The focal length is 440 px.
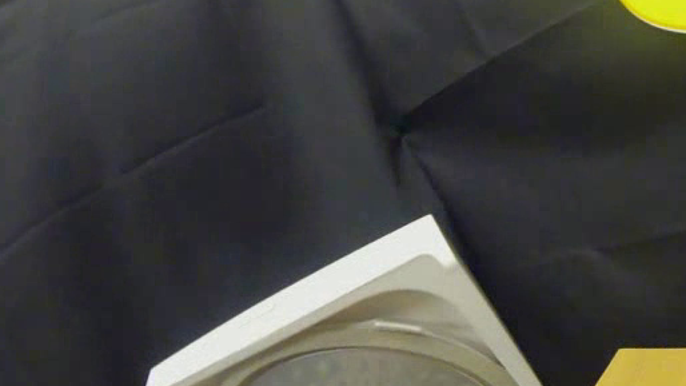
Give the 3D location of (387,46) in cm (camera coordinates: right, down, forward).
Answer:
(6.3, -29.3, 72.2)

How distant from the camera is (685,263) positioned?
18.08 inches

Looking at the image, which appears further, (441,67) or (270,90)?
(270,90)

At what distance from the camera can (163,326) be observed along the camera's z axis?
92.0 centimetres

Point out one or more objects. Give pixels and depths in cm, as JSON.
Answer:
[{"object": "wooden table", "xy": [662, 381], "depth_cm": 39.9}]

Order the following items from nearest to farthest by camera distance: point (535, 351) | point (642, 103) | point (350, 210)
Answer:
1. point (642, 103)
2. point (535, 351)
3. point (350, 210)

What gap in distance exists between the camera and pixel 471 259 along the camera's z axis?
693 millimetres

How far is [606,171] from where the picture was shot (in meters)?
0.524

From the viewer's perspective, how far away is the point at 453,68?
0.652m

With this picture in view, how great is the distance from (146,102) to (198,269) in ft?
1.509

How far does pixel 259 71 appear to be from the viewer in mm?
857

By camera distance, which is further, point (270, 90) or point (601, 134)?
point (270, 90)

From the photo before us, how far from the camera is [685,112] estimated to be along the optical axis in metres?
0.409

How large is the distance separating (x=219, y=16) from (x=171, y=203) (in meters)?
0.485

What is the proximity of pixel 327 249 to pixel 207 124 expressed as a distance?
42.4cm

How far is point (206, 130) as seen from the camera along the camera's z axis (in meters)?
0.937

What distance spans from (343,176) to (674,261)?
571mm

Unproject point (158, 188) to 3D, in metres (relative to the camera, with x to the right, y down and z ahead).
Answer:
(-0.440, -0.022, 0.950)
